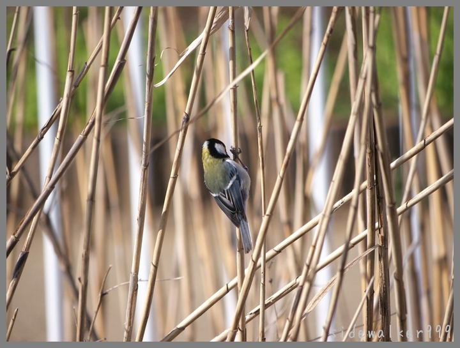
Operator: Grasp planning: width of the broken reed stalk at [236, 144] in mm?
Robot: 7 mm
Operator: Which one is deeper in the image, the tall beige stalk at [280, 178] or the white vertical pole at [46, 154]?
A. the tall beige stalk
B. the white vertical pole
Robot: B. the white vertical pole
Operator: What's the distance from my viewpoint to the dry reed stem at [144, 175]?
A. 1675 mm
B. 803 mm
C. 3493 mm
D. 7285 mm
Robot: B. 803 mm
